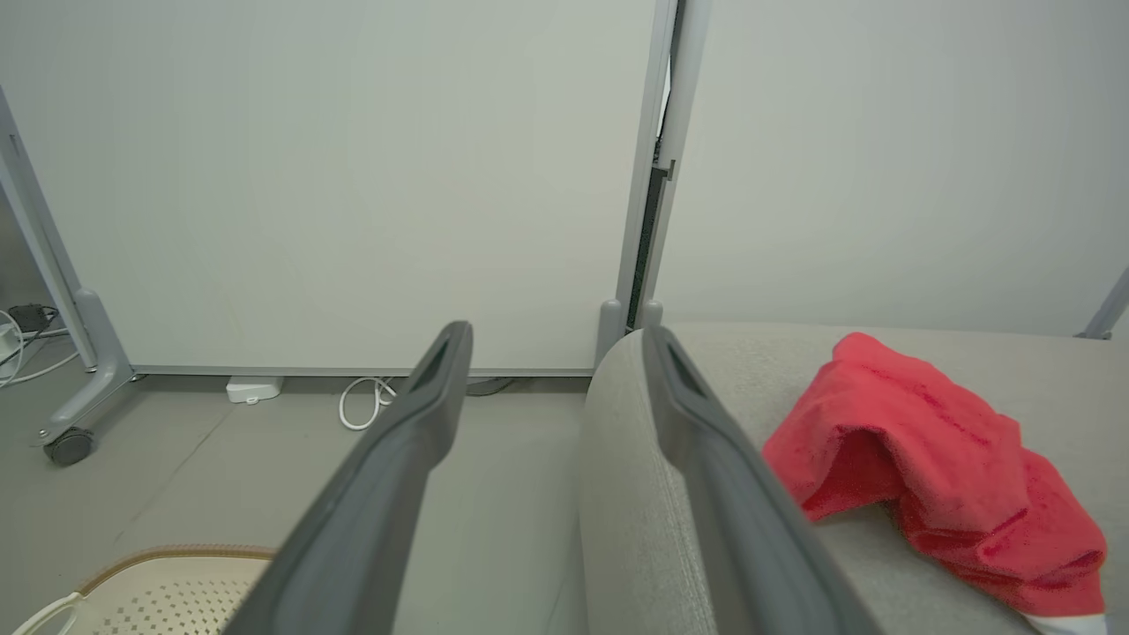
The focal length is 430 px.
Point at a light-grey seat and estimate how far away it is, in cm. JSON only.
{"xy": [645, 589], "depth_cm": 29.1}
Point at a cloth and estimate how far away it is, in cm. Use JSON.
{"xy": [887, 437], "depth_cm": 22.9}
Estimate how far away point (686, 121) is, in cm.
67.2
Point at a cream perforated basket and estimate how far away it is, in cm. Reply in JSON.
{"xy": [170, 592], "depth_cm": 43.5}
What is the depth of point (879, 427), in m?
0.230
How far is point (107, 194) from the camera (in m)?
0.653
